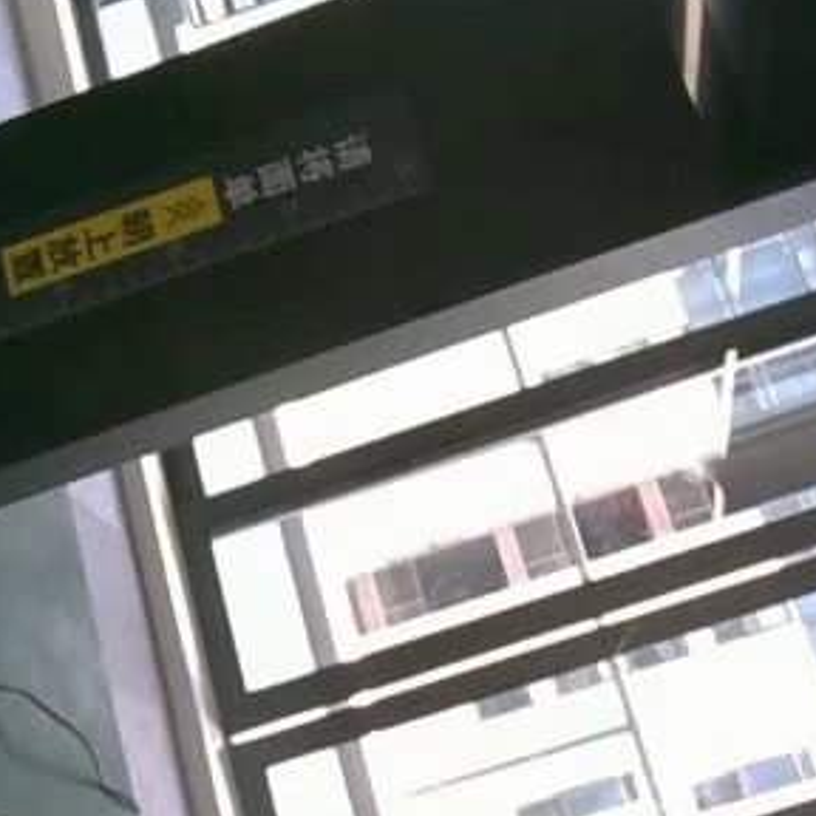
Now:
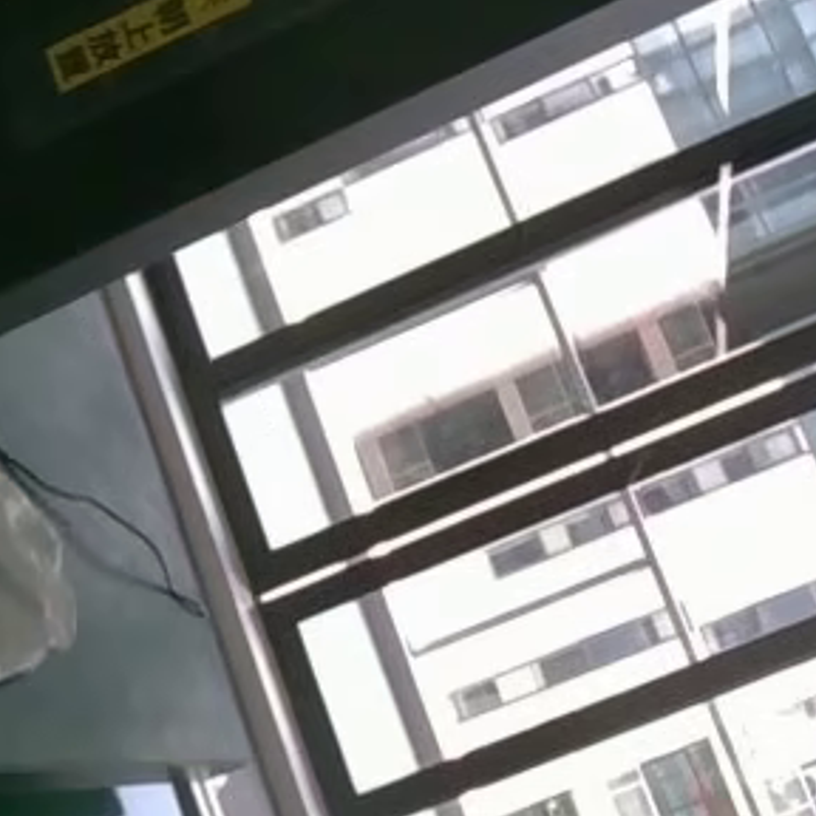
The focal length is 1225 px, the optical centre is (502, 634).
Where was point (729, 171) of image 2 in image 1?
[735, 356]
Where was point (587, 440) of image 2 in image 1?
[579, 605]
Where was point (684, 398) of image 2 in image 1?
[679, 571]
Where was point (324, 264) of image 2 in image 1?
[328, 419]
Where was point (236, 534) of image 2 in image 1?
[213, 673]
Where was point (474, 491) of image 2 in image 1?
[462, 647]
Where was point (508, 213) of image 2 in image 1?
[518, 379]
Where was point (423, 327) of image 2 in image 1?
[422, 480]
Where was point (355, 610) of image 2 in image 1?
[331, 756]
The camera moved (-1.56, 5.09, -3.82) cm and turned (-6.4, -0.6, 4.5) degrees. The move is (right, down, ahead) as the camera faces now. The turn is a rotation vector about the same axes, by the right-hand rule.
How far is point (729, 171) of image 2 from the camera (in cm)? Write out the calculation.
In image 1: (735, 356)
Lens distortion: small
With the camera's turn undone = (735, 356) rotated by (6.4, 0.6, -4.5) degrees = (727, 188)
Disparity in y = 188 − 171 = 17 px
Pixels from centre = 188 − 634 = -446 px
Depth = (focal length × move down − pixels from centre × move ahead) / disparity = (1225 × 5.09 − (-446) × (-3.82)) / 17 = (6235.25 − 1703.72) / 17 = 4531.53 / 17 = 266.6 cm
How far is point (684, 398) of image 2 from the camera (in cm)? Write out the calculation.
In image 1: (679, 571)
Lens distortion: small
With the camera's turn undone = (679, 571) rotated by (6.4, 0.6, -4.5) degrees = (683, 418)
Disparity in y = 418 − 398 = 20 px
Pixels from centre = 418 − 634 = -216 px
Depth = (focal length × move down − pixels from centre × move ahead) / disparity = (1225 × 5.09 − (-216) × (-3.82)) / 20 = (6235.25 − 825.12) / 20 = 5410.13 / 20 = 270.5 cm
